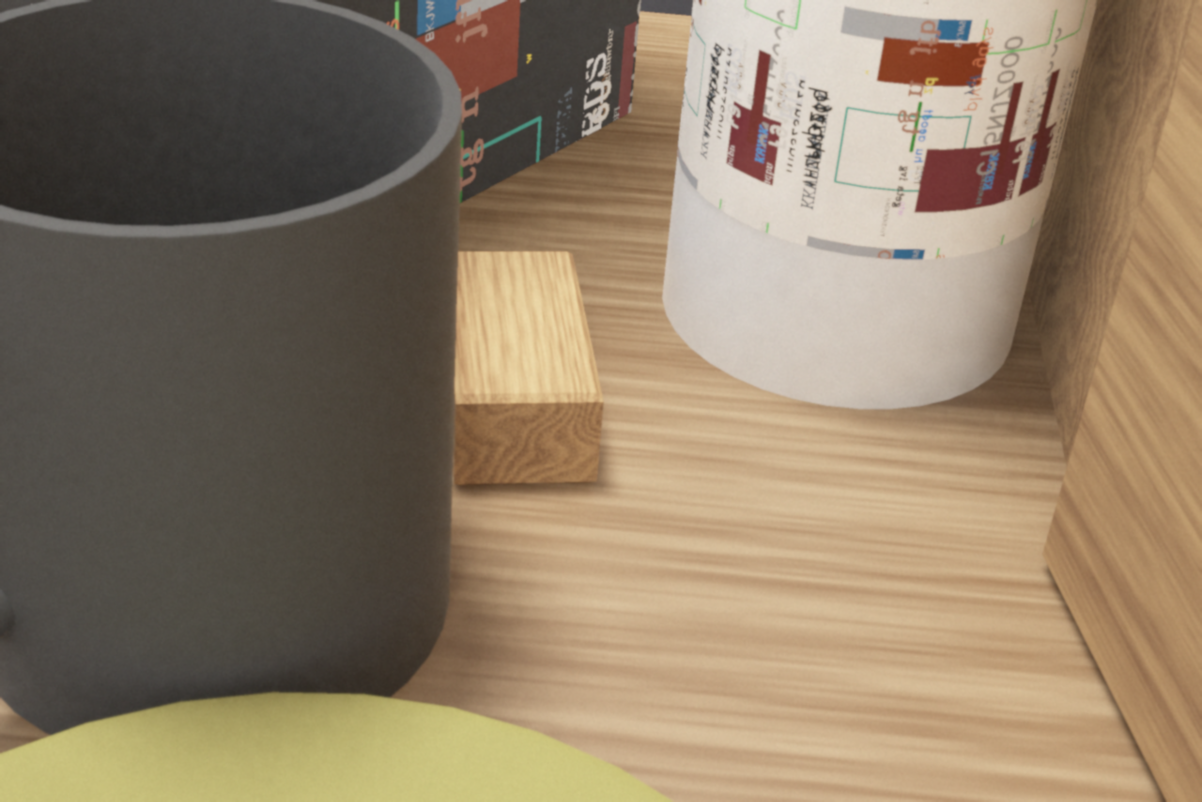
What's the depth to the block seen at (523, 372)?
A: 211 millimeters
B: 354 millimeters
-> B
What is the true 3D distance from pixel (201, 377) to pixel (269, 620)?
A: 85 millimeters
B: 50 millimeters
C: 17 millimeters
D: 29 millimeters
-> B
how far is it pixel (594, 259) to the block seen at (523, 372)
A: 52 millimeters
B: 93 millimeters
C: 301 millimeters
D: 167 millimeters
-> B
Give me the range from the camera to pixel (604, 765).
A: 270 millimeters
B: 105 millimeters
C: 168 millimeters
-> A
Which one is less deep in the scene, pixel (1079, 98) or pixel (269, 620)?
A: pixel (269, 620)
B: pixel (1079, 98)
-> A
